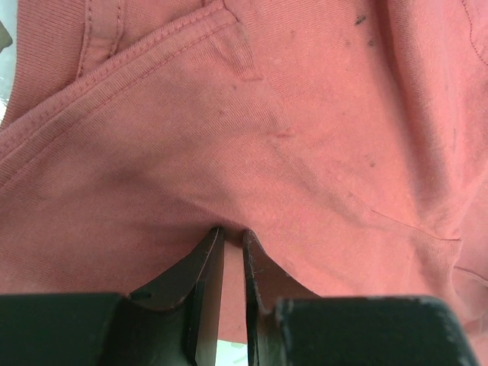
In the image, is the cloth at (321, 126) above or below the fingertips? In the image, the cloth at (321, 126) is above the fingertips.
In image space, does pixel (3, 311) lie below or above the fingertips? Pixel (3, 311) appears below the fingertips in the frame.
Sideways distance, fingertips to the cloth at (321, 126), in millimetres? Looks like 45 millimetres to the right.
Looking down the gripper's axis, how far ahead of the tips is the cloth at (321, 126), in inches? I'd say 1.6 inches.
